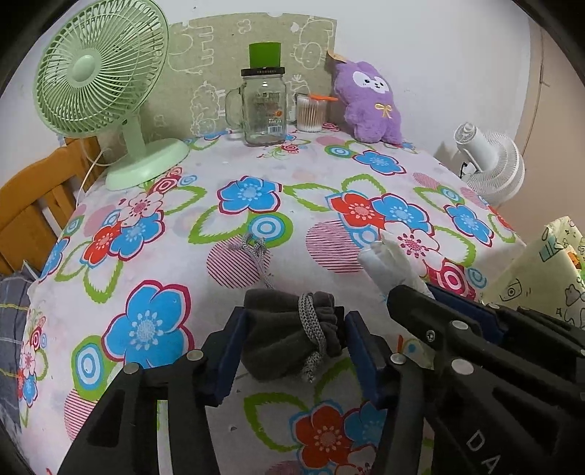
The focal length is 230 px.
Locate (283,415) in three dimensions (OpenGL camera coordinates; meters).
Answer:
(-0.006, -0.091, -0.105)

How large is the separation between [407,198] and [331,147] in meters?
0.17

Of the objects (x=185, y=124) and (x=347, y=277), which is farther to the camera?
(x=185, y=124)

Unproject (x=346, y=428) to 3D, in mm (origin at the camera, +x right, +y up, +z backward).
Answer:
(30, -100, -99)

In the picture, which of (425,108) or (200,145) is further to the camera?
(425,108)

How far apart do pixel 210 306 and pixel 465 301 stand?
6.34 inches

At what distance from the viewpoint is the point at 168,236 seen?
0.20m

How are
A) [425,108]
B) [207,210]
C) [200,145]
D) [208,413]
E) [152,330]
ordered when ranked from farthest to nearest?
[425,108] > [200,145] > [207,210] > [152,330] > [208,413]

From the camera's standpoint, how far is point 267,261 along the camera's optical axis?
182 millimetres

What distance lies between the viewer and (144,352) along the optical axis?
0.399ft

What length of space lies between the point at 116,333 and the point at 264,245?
14.8cm

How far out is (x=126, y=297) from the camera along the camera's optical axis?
0.493 ft

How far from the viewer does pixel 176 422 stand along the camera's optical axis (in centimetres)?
4.2

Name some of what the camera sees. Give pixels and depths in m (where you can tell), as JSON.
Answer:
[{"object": "glass jar mug", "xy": [264, 110]}, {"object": "dark grey drawstring pouch", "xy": [289, 333], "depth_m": 0.108}, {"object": "purple plush toy", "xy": [369, 102], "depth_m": 0.349}, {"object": "green fan", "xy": [102, 73]}, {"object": "flowered worktop", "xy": [146, 256], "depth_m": 0.182}]

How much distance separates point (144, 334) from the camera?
13.1cm

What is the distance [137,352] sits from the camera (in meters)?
0.12

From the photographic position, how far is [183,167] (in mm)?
304

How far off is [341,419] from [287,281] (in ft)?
0.34
